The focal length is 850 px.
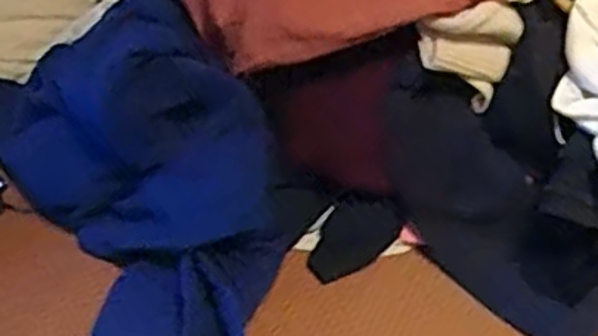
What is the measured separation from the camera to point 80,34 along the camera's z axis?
1.171 m

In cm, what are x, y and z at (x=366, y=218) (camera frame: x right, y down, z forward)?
(7.7, 5.8, 95.8)

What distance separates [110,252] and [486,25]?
1.514 feet

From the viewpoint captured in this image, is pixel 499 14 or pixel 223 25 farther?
pixel 223 25

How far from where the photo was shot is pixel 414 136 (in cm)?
94.3

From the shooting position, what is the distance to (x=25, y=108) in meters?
1.040

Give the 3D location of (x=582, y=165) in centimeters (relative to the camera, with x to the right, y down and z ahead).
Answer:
(29.4, -0.2, 86.4)

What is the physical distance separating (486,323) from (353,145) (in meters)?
0.244

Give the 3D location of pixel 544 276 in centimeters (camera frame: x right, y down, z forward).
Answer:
(26.6, 11.8, 90.9)

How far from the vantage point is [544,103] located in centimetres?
89.3

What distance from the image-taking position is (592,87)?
2.857ft

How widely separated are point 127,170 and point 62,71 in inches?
6.34

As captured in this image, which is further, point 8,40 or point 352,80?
point 8,40

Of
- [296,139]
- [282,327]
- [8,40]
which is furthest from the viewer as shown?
[8,40]

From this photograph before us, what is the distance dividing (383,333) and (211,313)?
18.2cm

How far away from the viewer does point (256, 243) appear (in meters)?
0.916

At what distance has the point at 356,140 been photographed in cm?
95.7

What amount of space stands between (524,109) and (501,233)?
0.453ft

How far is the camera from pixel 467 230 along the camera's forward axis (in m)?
0.935

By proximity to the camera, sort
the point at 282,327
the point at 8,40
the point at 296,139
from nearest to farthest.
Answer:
the point at 282,327
the point at 296,139
the point at 8,40

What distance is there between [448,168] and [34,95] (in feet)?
1.633

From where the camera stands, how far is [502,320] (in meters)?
0.898

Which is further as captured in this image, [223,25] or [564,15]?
[223,25]
